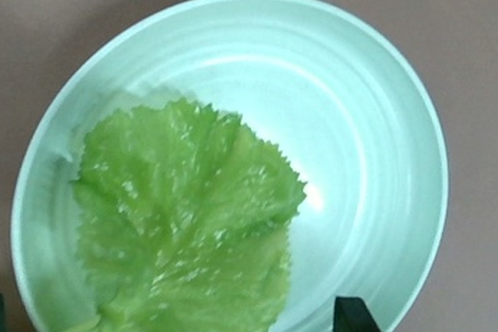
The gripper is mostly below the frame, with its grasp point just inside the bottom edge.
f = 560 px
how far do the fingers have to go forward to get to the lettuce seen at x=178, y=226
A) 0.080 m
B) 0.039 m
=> A
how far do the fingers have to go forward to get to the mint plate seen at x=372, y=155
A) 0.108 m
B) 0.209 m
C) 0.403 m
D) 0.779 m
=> A
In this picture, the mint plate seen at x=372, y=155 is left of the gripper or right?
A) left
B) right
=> B
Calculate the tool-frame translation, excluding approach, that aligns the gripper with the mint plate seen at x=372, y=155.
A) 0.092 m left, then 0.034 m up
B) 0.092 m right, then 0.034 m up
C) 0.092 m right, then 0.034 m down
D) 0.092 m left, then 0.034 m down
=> B
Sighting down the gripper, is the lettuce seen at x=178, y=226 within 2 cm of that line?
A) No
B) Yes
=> B
